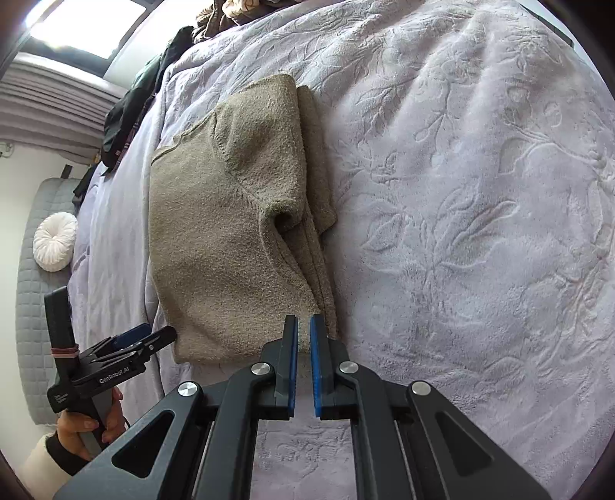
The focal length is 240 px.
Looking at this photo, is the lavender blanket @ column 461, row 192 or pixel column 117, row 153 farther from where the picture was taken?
pixel column 117, row 153
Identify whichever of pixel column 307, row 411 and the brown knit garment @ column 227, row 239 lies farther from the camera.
the brown knit garment @ column 227, row 239
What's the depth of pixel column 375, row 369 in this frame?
0.130 m
